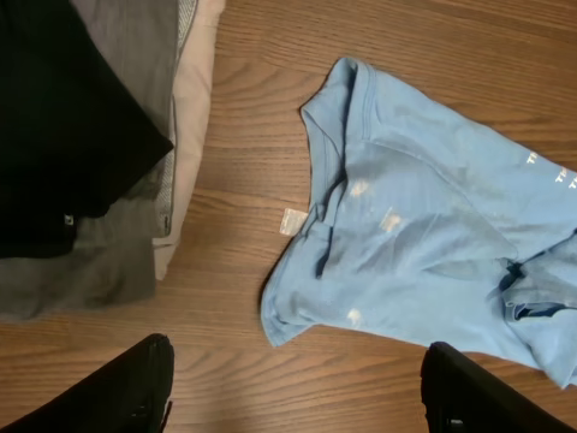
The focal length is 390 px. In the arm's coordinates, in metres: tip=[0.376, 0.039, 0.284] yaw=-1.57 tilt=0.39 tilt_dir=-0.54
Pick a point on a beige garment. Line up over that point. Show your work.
Beige garment: pixel (196, 60)
Going straight down, the gripper lands at: (238, 215)
Gap right in the picture ≈ -0.034 m
Gap up in the picture ≈ 0.135 m
Picture right, in the arm's axes = (cos(yaw), sin(yaw)) = (cos(-1.57), sin(-1.57)) = (0.001, -1.000)
Picture up, in the arm's axes = (-sin(yaw), cos(yaw)) = (1.000, 0.001)
Move = gap right · picture right + gap up · picture up = -0.034 · (0.001, -1.000) + 0.135 · (1.000, 0.001) = (0.135, 0.034) m
New position = tip + move = (0.376, 0.039) + (0.135, 0.034) = (0.511, 0.073) m
Length of the move = √(0.135² + 0.034²) = 0.139 m
Lined up before the move (within 0.02 m)? 0.139 ≥ 0.02, so no
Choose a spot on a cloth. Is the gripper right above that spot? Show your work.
Cloth: pixel (465, 247)
Going straight down, the gripper lands at: (238, 215)
Gap right in the picture ≈ 0.229 m
Gap up in the picture ≈ -0.032 m
Picture right, in the arm's axes = (cos(yaw), sin(yaw)) = (cos(-1.57), sin(-1.57)) = (0.001, -1.000)
Picture up, in the arm's axes = (-sin(yaw), cos(yaw)) = (1.000, 0.001)
Move = gap right · picture right + gap up · picture up = 0.229 · (0.001, -1.000) + (-0.032) · (1.000, 0.001) = (-0.032, -0.229) m
New position = tip + move = (0.376, 0.039) + (-0.032, -0.229) = (0.344, -0.190) m
Length of the move = √((-0.032)² + (-0.229)²) = 0.231 m
Lined up (within 0.02 m)? 0.231 ≥ 0.02, so no
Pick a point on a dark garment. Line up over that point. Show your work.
Dark garment: pixel (39, 140)
Going straight down, the gripper lands at: (238, 215)
Gap right in the picture ≈ -0.130 m
Gap up in the picture ≈ 0.063 m
Picture right, in the arm's axes = (cos(yaw), sin(yaw)) = (cos(-1.57), sin(-1.57)) = (0.001, -1.000)
Picture up, in the arm's axes = (-sin(yaw), cos(yaw)) = (1.000, 0.001)
Move = gap right · picture right + gap up · picture up = -0.130 · (0.001, -1.000) + 0.063 · (1.000, 0.001) = (0.063, 0.130) m
New position = tip + move = (0.376, 0.039) + (0.063, 0.130) = (0.439, 0.169) m
Length of the move = √(0.063² + 0.130²) = 0.144 m
Lined up before the move (within 0.02 m)? 0.144 ≥ 0.02, so no
